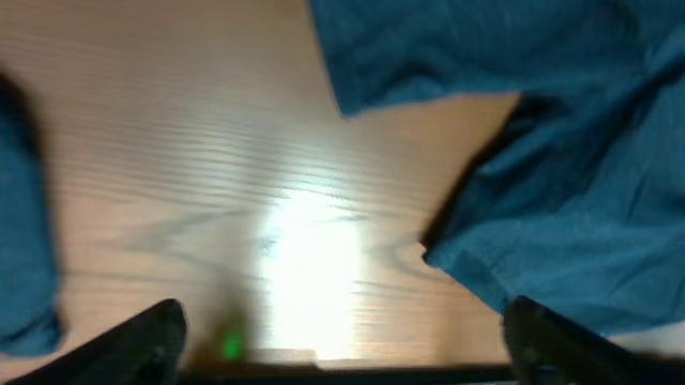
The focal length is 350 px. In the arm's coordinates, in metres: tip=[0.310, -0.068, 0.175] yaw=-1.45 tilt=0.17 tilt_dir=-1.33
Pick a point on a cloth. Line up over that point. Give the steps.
Cloth: at (29, 329)
Spot straight below the gripper: (302, 133)
Offset right in the image ~ -0.229 m
Offset up in the image ~ -0.151 m
Image right, in the arm's axes = (cos(yaw), sin(yaw)) = (cos(-1.45), sin(-1.45)) = (0.121, -0.993)
Image up, in the arm's axes = (-sin(yaw), cos(yaw)) = (0.993, 0.121)
Move = offset right * image right + offset up * image up = -0.229 * (0.121, -0.993) + (-0.151) * (0.993, 0.121) = (-0.178, 0.209) m
New position = tip + move = (0.310, -0.068) + (-0.178, 0.209) = (0.132, 0.141) m
Length of the move = sqrt((-0.178)**2 + 0.209**2) = 0.275 m
Lined up before the move (within 0.02 m)? 0.275 >= 0.02, so no
